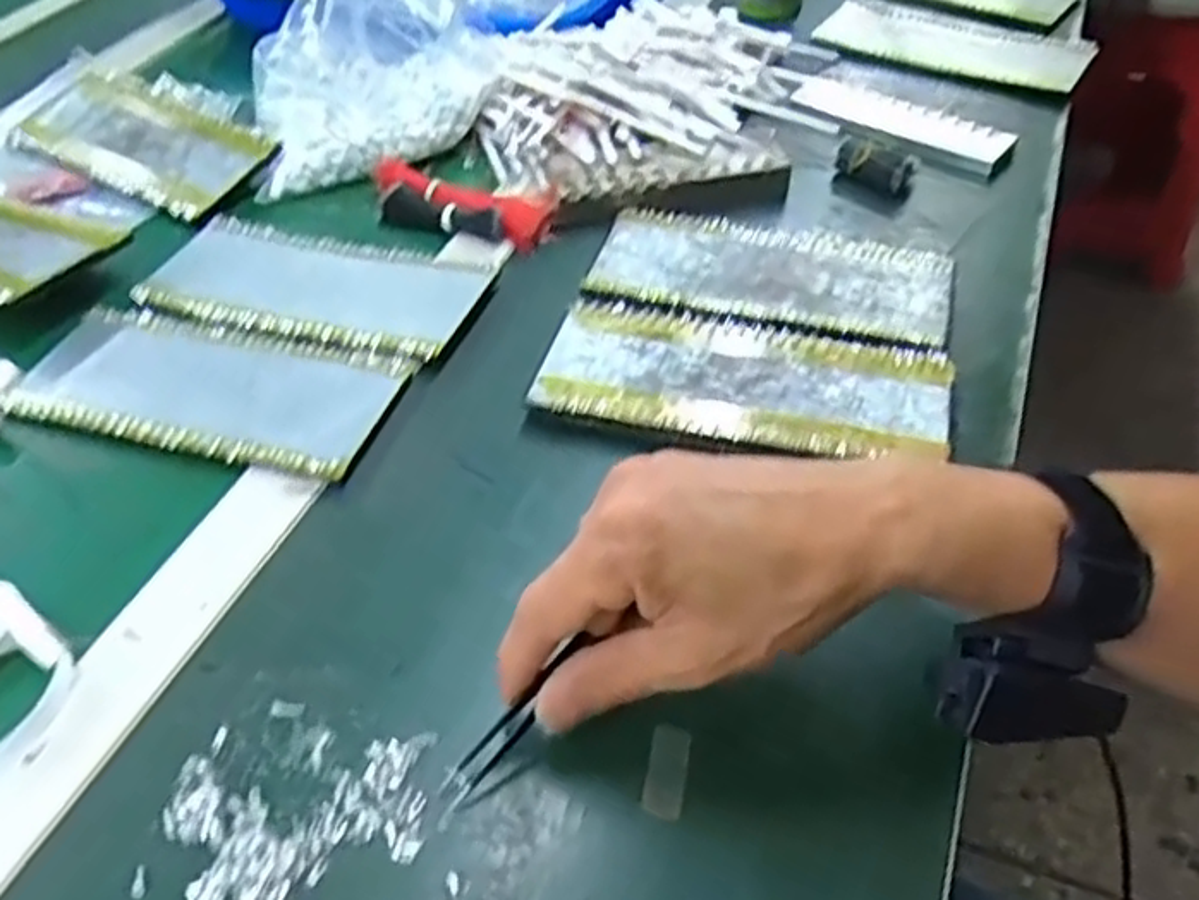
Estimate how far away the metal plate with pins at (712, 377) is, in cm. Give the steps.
Edge pixels: (542, 358), (950, 426)
Physical size: about 20.8 cm
Size in pixels = sqrt((950 - 542)^2 + (426 - 358)^2) = 414 px
Focal length: about 990 px
Distance = focal length * physical size / size in pixels = 990 * 20.8 / 414 = 49.7 cm
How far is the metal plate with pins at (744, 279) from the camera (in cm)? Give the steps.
Edge pixels: (601, 246), (950, 303)
Physical size: about 20.5 cm
Size in pixels = sqrt((950 - 601)^2 + (303 - 246)^2) = 354 px
Distance = focal length * physical size / size in pixels = 990 * 20.5 / 354 = 57.3 cm
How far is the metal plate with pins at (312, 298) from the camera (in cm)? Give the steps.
Edge pixels: (164, 261), (465, 321)
Physical size: about 17.9 cm
Size in pixels = sqrt((465 - 164)^2 + (321 - 261)^2) = 307 px
Distance = focal length * physical size / size in pixels = 990 * 17.9 / 307 = 57.7 cm
